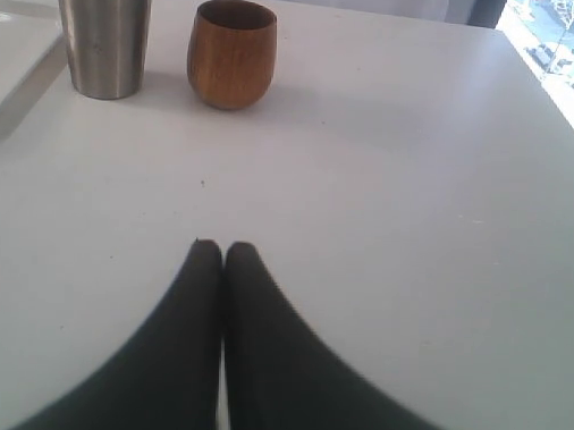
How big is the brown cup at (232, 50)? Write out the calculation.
Physical size: about 10.0 cm
Edge pixels: (225, 109), (238, 0)
Size in the image = sqrt((238 - 225)^2 + (109 - 0)^2) = 110 px
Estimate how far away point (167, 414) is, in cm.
6.0
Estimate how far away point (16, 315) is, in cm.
30.0
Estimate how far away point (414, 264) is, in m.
0.359
